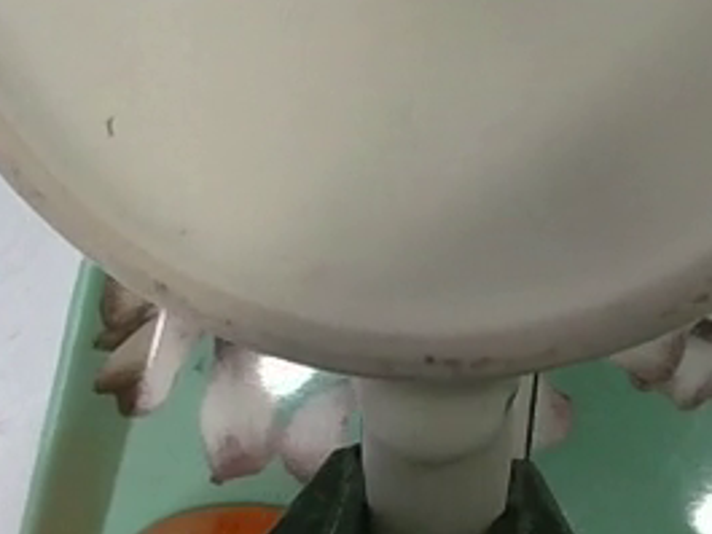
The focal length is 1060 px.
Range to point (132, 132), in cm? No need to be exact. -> roughly 10 cm
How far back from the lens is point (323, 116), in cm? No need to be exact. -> roughly 9 cm
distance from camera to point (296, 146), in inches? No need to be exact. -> roughly 4 in
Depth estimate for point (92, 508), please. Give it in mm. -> roughly 228 mm
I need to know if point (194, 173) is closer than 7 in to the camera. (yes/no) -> yes
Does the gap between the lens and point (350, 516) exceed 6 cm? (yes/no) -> yes
